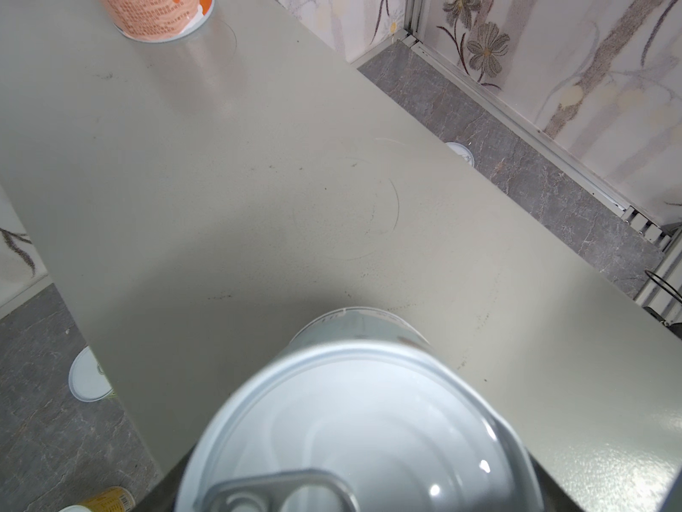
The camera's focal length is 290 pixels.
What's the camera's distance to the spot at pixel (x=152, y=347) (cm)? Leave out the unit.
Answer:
14.3
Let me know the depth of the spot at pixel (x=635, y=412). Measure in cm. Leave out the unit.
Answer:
12.0
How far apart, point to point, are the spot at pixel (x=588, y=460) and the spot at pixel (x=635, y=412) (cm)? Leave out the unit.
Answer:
3.1
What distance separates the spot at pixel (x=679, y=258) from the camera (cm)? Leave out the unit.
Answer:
47.2
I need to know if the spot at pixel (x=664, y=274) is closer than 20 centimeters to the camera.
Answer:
No
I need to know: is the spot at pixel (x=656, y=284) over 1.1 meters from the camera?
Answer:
No
